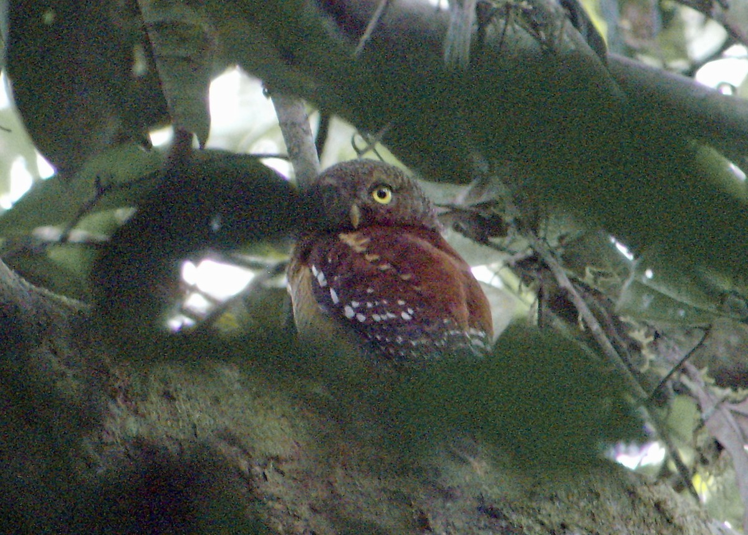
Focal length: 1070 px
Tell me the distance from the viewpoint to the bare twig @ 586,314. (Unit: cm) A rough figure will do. 66 centimeters
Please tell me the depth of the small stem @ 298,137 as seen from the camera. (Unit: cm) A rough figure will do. 51 centimeters
